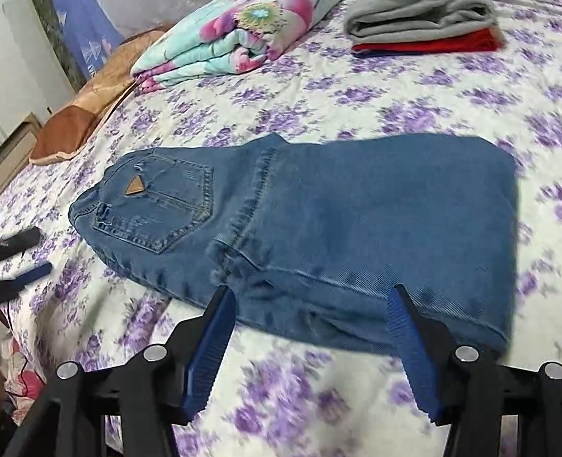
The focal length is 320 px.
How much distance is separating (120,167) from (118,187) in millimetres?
36

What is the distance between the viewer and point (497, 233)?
14.7 cm

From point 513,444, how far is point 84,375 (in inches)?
7.29

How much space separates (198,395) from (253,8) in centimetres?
58.6

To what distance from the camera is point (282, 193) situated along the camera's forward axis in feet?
0.783

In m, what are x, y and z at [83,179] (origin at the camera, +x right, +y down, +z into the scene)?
(-0.363, -0.083, 0.496)

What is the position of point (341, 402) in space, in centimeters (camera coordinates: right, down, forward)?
(3.1, 9.8, 15.7)

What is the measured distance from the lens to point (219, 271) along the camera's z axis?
221 millimetres

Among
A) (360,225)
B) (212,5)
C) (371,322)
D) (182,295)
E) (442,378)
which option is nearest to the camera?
(442,378)

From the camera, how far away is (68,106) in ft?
2.130

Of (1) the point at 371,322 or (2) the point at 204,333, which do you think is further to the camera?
(1) the point at 371,322

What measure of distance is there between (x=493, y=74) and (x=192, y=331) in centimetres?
40.8

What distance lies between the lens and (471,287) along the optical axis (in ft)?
0.441

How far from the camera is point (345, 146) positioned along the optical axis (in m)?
0.232

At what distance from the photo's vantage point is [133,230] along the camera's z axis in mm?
276

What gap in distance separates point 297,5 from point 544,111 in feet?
1.553

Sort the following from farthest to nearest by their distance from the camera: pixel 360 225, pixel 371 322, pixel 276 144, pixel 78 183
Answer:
pixel 78 183, pixel 276 144, pixel 360 225, pixel 371 322

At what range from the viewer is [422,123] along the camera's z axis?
0.282m

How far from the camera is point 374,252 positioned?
0.170 m

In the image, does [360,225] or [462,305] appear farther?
[360,225]

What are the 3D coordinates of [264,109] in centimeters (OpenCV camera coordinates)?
(-2.4, -15.8, 40.6)

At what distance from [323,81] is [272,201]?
0.851 feet

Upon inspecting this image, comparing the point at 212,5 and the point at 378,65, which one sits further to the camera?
the point at 212,5
